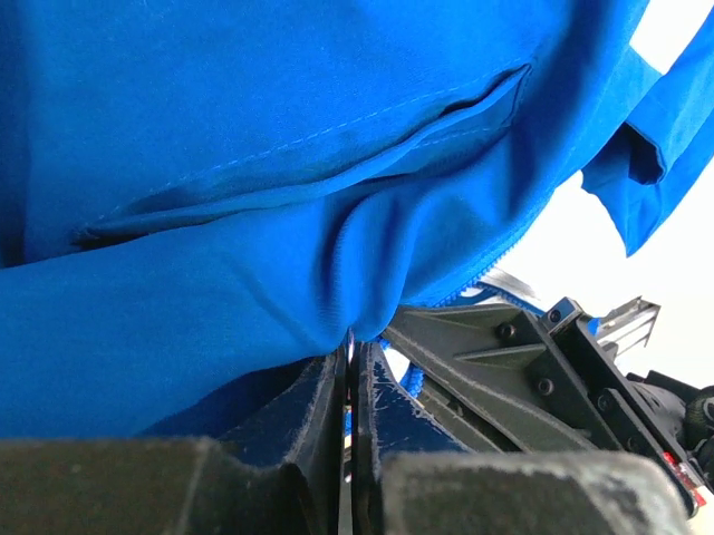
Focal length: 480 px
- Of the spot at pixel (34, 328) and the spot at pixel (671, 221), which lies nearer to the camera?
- the spot at pixel (34, 328)
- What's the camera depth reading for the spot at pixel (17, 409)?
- 10.5 cm
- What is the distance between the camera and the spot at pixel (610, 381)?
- 19.7 cm
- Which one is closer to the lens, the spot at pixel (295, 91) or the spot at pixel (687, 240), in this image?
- the spot at pixel (295, 91)
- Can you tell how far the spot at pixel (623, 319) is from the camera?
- 61.3 cm
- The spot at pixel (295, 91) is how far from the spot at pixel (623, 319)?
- 62.9 cm
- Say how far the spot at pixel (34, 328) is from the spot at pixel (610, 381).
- 20.3 cm
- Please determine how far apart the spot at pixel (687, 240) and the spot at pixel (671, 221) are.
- 3.6 cm
